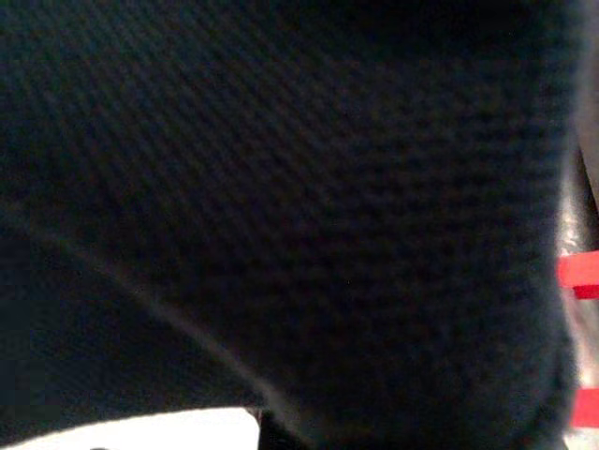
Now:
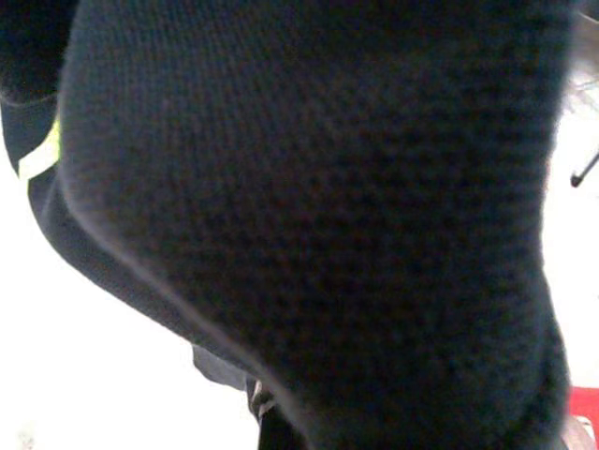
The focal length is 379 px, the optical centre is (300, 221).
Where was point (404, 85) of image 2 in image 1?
moved
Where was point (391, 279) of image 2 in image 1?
moved
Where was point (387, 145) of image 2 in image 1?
moved
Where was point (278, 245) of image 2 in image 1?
moved
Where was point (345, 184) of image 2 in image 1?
moved
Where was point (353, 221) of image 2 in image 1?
moved
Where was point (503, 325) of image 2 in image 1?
on the gripper
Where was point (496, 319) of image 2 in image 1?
on the gripper
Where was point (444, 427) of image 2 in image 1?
on the gripper
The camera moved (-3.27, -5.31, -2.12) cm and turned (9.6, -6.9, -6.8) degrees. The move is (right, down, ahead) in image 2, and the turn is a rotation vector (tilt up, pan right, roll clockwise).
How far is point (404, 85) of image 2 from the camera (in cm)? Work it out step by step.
Match in image 1: it moved, so can't triangulate
Estimated depth ≈ 6.5 cm
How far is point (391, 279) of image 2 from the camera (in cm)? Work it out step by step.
Match in image 1: it moved, so can't triangulate
Estimated depth ≈ 6.4 cm
